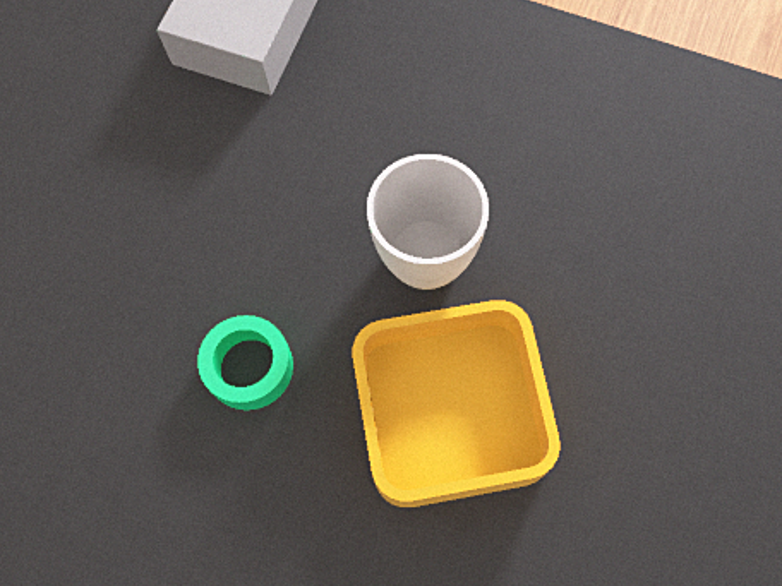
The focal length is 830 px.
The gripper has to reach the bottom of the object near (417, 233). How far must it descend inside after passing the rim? approx. 6 centimetres
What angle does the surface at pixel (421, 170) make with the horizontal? approx. 87°
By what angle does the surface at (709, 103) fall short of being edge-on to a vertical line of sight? approx. 90°
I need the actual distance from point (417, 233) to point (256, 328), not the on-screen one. approx. 11 centimetres
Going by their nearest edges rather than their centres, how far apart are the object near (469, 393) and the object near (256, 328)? approx. 4 centimetres
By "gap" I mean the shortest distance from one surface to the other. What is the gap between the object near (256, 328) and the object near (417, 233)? approx. 7 centimetres
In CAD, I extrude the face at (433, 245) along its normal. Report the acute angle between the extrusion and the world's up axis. approx. 0°
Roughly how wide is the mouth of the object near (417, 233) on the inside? approx. 6 centimetres
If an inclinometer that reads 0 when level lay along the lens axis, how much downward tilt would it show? approx. 70°
